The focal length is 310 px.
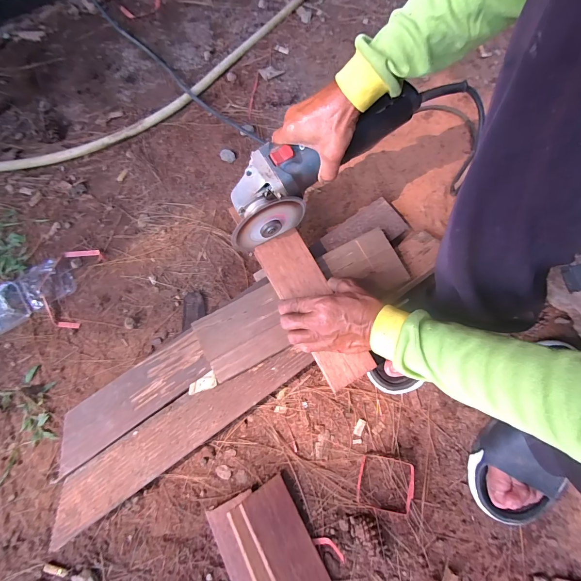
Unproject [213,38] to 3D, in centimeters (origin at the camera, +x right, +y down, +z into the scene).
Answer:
(-16.0, -52.0, 63.8)

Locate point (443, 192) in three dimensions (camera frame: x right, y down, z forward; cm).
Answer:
(25.8, -16.5, 52.2)

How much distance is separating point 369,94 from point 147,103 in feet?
1.604

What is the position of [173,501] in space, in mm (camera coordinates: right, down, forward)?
(-160, 288, 423)

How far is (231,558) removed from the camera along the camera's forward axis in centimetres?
39.7

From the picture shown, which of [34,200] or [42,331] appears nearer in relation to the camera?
[42,331]

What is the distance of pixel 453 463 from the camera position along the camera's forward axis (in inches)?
17.47

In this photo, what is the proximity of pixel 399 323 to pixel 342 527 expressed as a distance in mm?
302

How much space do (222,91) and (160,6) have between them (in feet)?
0.916

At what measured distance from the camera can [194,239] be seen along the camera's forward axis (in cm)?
52.5

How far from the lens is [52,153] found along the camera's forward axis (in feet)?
1.858

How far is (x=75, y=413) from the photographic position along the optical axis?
407mm

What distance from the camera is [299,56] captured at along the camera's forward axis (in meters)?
0.615

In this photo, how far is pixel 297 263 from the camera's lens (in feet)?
1.381

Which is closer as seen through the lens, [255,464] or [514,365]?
[514,365]

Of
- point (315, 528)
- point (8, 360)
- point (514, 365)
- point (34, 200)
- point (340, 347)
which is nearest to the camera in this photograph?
point (514, 365)

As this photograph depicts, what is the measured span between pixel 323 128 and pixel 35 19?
774 mm

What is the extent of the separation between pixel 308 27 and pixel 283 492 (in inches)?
33.31

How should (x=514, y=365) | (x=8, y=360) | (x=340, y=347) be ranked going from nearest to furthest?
(x=514, y=365) → (x=340, y=347) → (x=8, y=360)

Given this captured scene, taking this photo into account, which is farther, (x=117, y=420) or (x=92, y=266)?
(x=92, y=266)

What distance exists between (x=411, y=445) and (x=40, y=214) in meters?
0.718

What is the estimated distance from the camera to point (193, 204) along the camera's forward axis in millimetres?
537

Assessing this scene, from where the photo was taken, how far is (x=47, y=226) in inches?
21.09
